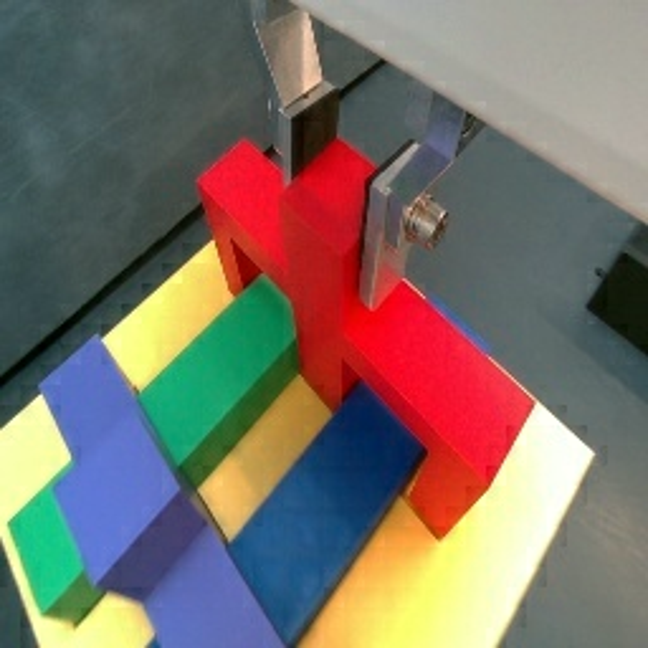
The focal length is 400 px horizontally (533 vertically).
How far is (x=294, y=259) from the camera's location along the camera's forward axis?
0.498 ft

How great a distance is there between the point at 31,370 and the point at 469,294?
1.093 feet

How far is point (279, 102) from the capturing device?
12.8cm

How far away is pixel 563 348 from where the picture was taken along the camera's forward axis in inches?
11.07

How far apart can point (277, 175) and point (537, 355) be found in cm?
21.0

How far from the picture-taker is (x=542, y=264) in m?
0.314

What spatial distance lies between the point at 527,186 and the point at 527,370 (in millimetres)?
146

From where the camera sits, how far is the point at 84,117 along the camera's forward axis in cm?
29.9

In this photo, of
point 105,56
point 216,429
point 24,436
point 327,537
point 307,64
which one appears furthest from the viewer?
point 105,56

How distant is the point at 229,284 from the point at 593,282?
0.275m

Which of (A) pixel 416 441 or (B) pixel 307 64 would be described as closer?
(B) pixel 307 64

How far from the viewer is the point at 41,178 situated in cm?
28.8

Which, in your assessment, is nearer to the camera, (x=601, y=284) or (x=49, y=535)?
(x=49, y=535)

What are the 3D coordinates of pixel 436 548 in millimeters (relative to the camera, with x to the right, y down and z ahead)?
(55, 76, 181)

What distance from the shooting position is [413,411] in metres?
0.141

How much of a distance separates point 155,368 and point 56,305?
131mm

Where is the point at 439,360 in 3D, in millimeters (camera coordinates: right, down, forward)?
(45, 9, 146)

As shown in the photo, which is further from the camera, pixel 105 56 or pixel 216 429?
pixel 105 56

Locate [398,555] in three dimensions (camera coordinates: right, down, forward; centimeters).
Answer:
(3.8, 7.8, 18.0)

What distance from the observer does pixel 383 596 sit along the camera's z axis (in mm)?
174

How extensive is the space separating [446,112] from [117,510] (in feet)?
0.415

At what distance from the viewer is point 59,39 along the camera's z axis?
28.7 cm

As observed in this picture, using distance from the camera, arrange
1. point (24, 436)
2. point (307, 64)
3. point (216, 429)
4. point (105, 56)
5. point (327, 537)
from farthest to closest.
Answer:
point (105, 56)
point (24, 436)
point (216, 429)
point (327, 537)
point (307, 64)
